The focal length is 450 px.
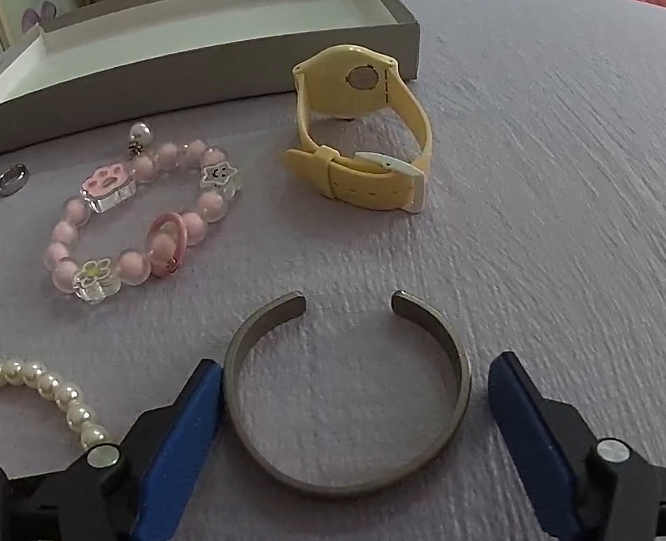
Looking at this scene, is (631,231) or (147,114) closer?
(631,231)

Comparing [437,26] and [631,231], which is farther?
[437,26]

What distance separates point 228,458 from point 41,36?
44.4cm

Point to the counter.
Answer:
(615, 226)

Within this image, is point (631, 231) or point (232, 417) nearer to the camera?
point (232, 417)

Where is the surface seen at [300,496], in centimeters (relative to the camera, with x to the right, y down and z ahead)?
(-0.9, 5.7, 10.4)

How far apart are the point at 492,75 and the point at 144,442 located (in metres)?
0.255

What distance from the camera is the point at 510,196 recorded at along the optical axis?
6.62 inches

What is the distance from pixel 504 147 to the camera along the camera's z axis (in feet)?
0.624

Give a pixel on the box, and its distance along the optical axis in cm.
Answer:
[185, 66], 20.6 cm

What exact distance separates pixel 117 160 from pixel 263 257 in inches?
4.26

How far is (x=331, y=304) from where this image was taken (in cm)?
14.1

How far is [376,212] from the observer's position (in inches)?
6.57

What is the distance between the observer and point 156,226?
15.6 centimetres

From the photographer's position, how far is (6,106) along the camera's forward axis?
0.199 metres

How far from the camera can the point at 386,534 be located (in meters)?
0.096

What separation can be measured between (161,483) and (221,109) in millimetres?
197

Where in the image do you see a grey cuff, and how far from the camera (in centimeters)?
(345,401), 12.0 centimeters

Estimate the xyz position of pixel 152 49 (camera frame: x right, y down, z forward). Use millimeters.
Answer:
(-142, -168, 297)

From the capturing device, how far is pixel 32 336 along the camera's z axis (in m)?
0.138
